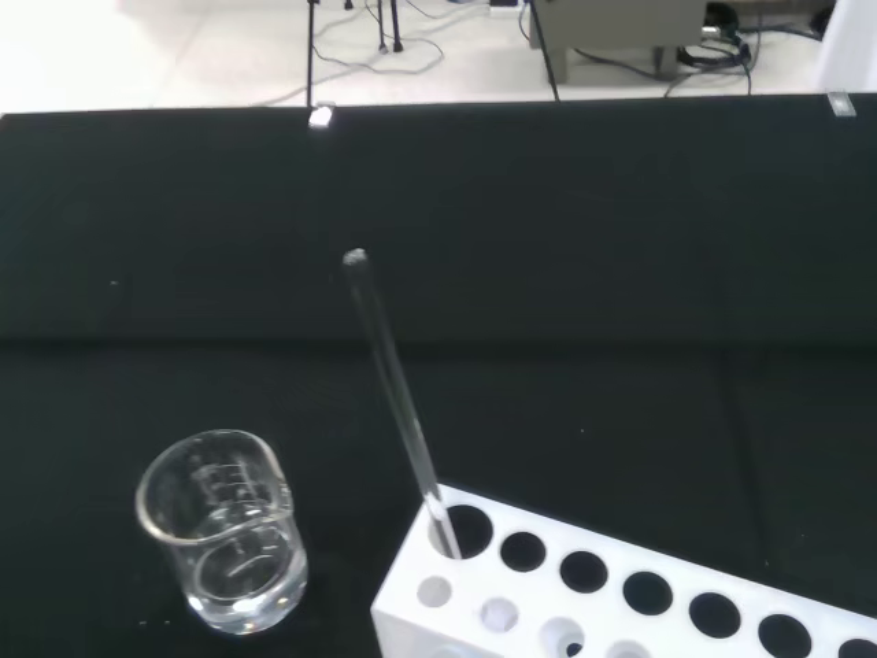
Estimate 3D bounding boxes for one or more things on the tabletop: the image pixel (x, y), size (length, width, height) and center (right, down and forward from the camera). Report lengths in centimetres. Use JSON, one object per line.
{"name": "clear glass beaker", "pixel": [218, 503], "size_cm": [6.8, 6.7, 9.9], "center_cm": [-10.9, 11.1, 44.5]}

